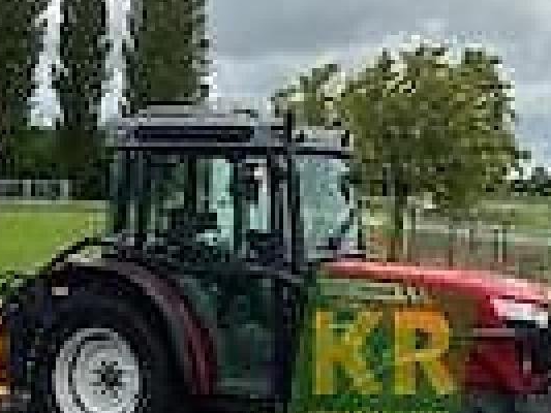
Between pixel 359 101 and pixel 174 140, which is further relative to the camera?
pixel 359 101

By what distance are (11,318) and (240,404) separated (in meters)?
2.08

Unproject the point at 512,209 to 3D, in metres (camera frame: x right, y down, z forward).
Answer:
(6.10, 0.07, 46.58)

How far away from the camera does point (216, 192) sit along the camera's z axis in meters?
11.3

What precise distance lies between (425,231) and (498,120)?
316 centimetres

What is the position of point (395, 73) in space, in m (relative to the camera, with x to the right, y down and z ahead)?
(2.72, -3.02, 41.10)

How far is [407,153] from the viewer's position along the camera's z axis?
4035cm

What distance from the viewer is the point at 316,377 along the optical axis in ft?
34.8

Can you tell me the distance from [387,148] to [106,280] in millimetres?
29376

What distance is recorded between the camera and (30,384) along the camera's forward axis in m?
12.0

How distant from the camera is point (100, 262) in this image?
38.6 feet

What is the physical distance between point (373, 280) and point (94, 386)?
88.2 inches

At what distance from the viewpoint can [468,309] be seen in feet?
33.3

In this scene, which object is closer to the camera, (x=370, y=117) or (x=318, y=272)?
(x=318, y=272)

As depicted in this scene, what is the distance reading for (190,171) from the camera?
11.5 metres

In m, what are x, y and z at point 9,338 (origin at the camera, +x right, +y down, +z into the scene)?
(-1.79, 0.89, 12.43)

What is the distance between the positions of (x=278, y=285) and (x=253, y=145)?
3.00 ft

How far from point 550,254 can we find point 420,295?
2524 centimetres

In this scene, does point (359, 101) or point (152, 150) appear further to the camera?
point (359, 101)

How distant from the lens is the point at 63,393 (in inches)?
463

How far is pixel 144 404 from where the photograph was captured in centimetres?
1127
